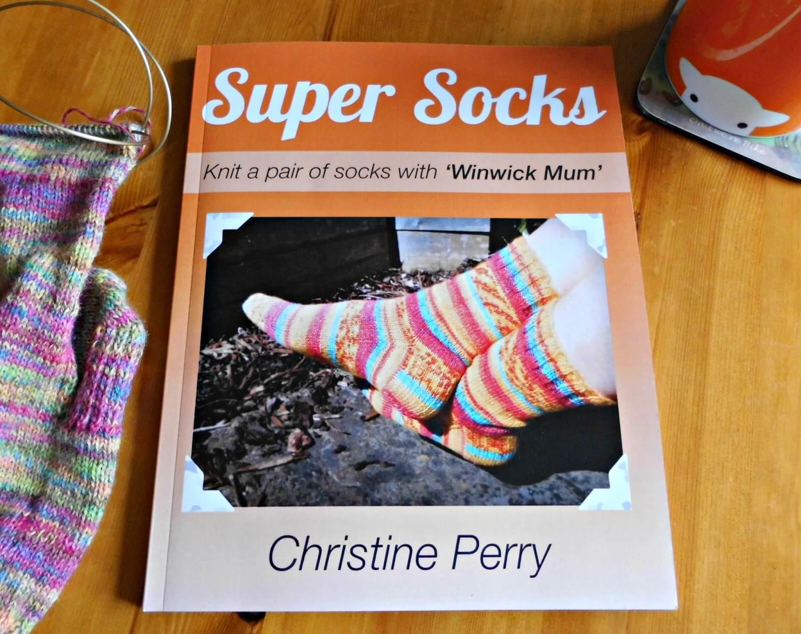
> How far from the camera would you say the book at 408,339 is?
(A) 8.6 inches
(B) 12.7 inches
B
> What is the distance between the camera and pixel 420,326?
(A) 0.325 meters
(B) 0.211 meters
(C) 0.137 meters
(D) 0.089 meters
A
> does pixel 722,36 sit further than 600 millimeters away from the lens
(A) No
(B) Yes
A
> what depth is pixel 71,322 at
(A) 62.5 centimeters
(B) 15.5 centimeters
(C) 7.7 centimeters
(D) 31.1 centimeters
D
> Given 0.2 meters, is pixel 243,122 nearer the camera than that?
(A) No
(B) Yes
A
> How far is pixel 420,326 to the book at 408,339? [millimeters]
7 millimeters
